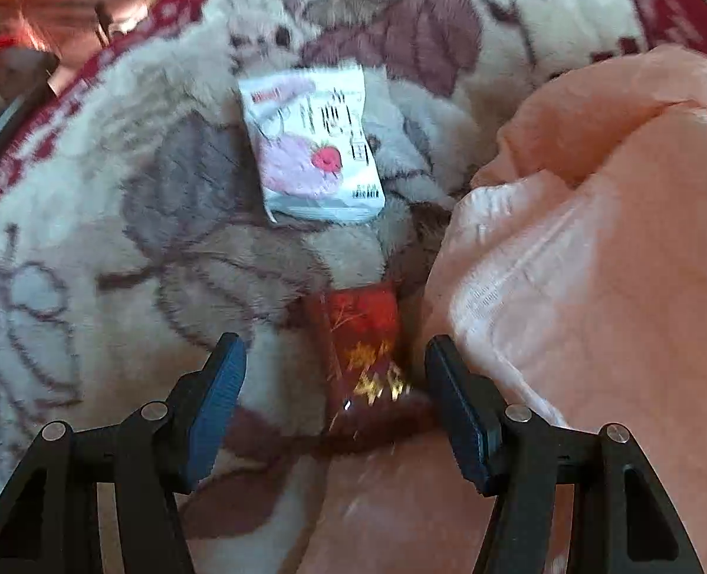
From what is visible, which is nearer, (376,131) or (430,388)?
(430,388)

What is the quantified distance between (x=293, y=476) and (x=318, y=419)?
0.090 feet

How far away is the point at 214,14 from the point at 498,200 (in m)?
0.262

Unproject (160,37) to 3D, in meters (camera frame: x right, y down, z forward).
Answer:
(-0.148, -0.190, 0.201)

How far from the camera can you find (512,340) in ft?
0.348

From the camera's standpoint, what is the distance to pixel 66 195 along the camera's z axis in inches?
5.94

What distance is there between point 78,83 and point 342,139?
0.228 meters

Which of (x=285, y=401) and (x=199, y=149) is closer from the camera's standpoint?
(x=285, y=401)

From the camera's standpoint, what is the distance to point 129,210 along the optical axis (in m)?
0.152

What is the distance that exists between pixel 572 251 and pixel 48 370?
0.228m

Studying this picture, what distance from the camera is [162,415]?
73mm

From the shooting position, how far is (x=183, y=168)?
6.31 inches

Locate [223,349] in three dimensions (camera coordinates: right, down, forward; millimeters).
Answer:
(-39, 20, 104)

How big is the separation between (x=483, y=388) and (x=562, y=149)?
0.441 ft

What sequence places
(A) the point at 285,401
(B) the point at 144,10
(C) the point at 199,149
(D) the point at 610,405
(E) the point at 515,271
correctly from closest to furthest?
(D) the point at 610,405 < (E) the point at 515,271 < (A) the point at 285,401 < (C) the point at 199,149 < (B) the point at 144,10

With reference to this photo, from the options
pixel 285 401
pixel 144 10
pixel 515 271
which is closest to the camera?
pixel 515 271

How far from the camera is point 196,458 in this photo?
69 millimetres

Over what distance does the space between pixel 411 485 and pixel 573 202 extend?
0.117 metres

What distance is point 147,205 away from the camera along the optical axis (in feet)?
0.504

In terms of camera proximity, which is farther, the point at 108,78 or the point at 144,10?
the point at 144,10

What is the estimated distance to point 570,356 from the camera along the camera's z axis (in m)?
0.099

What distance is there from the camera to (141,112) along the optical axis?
0.169 meters

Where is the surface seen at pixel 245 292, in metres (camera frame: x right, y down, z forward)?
(-0.046, 0.003, 0.151)
